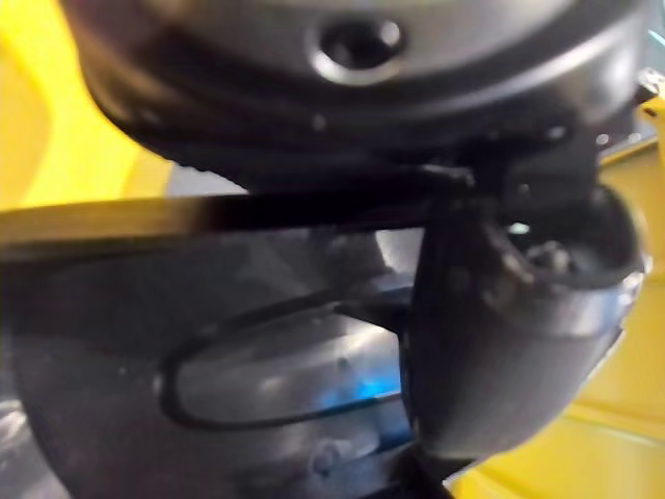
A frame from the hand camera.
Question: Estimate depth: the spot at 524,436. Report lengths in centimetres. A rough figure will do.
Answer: 6 centimetres

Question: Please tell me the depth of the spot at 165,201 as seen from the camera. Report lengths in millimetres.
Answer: 71 millimetres

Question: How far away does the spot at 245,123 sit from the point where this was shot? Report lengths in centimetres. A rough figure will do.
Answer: 5 centimetres

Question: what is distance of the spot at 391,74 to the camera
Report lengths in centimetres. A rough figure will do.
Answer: 5 centimetres

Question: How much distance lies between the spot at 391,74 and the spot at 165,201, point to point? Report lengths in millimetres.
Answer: 56 millimetres

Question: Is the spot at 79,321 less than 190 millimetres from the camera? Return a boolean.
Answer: true

